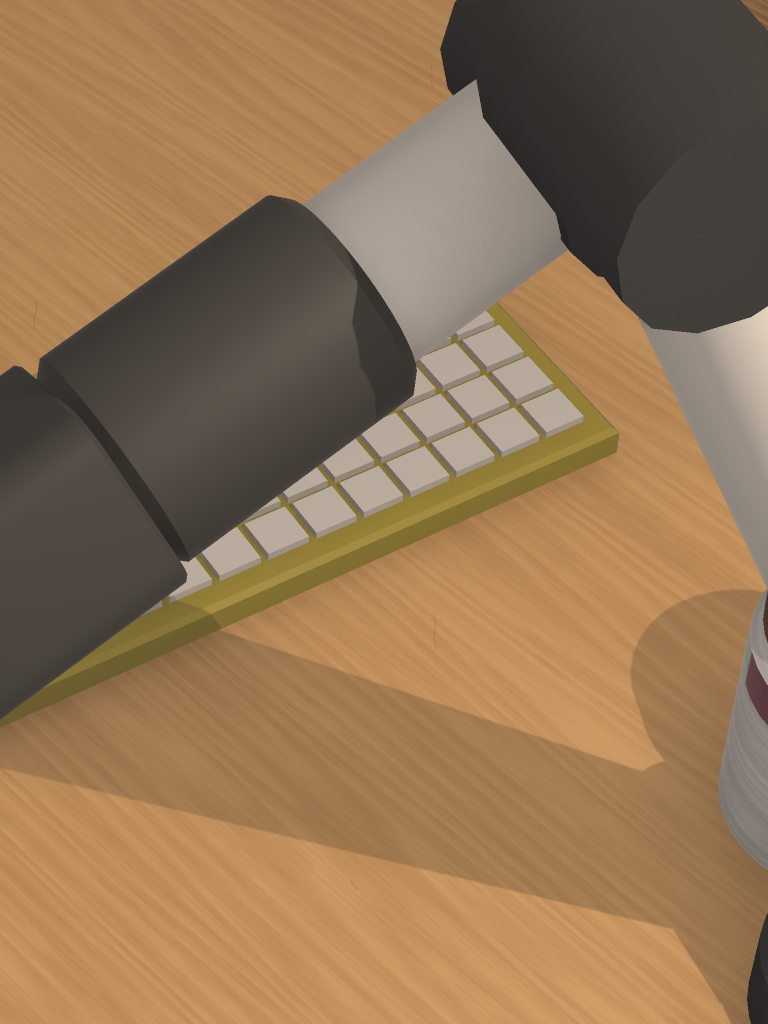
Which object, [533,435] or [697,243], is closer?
[697,243]

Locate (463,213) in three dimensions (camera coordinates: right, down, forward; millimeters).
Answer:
(16, -60, 569)

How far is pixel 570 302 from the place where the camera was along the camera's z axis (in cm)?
106.5

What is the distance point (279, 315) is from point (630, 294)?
0.252 feet

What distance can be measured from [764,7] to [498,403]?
68.76 inches

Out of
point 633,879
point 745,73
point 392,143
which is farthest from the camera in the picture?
point 633,879

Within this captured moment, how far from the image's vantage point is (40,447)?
544mm

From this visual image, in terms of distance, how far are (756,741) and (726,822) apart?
5.0 centimetres

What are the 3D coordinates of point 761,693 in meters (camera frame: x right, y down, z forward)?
(0.113, 0.054, 0.841)

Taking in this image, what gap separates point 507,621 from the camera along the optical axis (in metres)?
0.956

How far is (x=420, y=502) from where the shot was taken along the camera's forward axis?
3.192 feet

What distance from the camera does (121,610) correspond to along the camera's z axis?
55.6 centimetres

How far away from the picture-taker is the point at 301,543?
95.7 cm

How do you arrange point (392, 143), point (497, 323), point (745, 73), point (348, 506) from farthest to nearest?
point (497, 323), point (348, 506), point (392, 143), point (745, 73)

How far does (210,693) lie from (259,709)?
0.057 feet

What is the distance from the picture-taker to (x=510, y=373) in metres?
1.013

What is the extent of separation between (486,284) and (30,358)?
1.575ft

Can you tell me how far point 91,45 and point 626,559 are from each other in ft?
1.126

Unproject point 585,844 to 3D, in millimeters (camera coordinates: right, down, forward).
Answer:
(64, 106, 895)

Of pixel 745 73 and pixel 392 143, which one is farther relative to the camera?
pixel 392 143

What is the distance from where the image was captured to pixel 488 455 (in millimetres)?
985

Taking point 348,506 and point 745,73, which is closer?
point 745,73

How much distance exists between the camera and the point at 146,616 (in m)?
0.933
